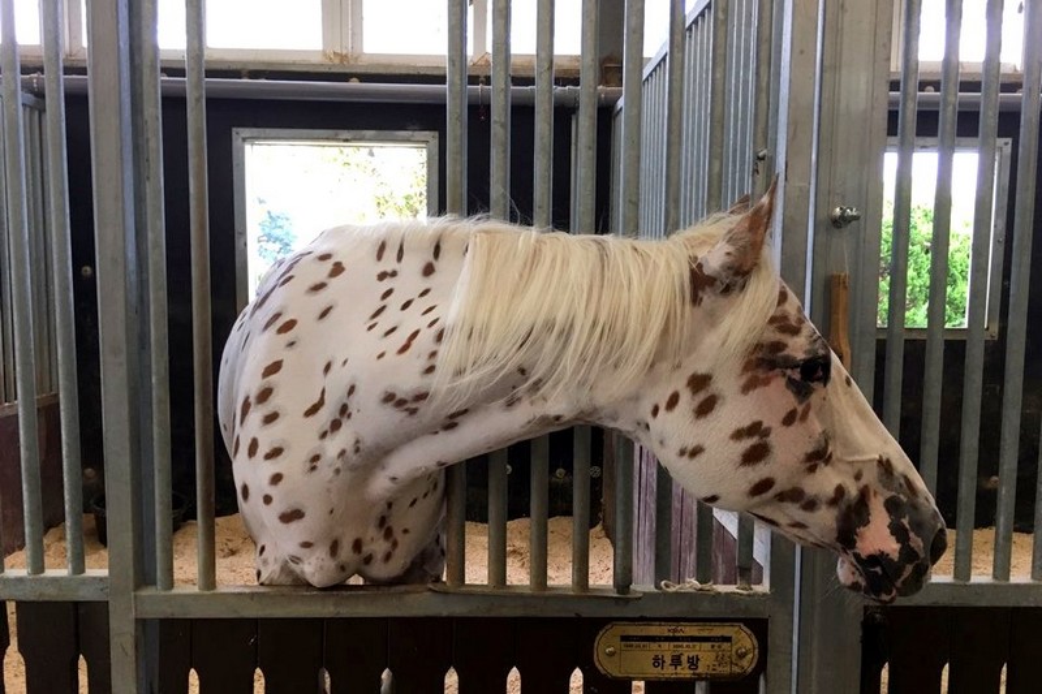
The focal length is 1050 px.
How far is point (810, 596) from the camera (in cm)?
212.0
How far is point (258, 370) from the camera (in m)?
2.045
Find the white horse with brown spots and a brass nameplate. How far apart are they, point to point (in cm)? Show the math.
White horse with brown spots: at (537, 366), depth ≈ 182.2 cm
Brass nameplate: at (676, 651), depth ≈ 213.1 cm
Offset across the image ≈ 65.3 cm
Depth offset = 213.1 − 182.2 = 30.9 cm
Distance = √(offset across the image² + depth offset²) = √(65.3² + 30.9²) = 72.2 cm
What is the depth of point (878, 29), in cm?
207.0
